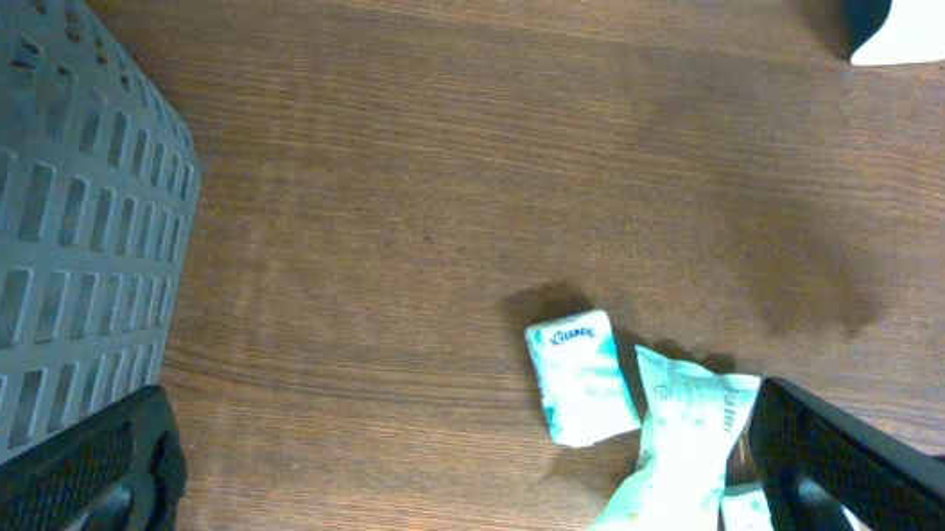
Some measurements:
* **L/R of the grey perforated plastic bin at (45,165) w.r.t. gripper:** Left
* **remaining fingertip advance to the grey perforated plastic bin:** 0.127 m
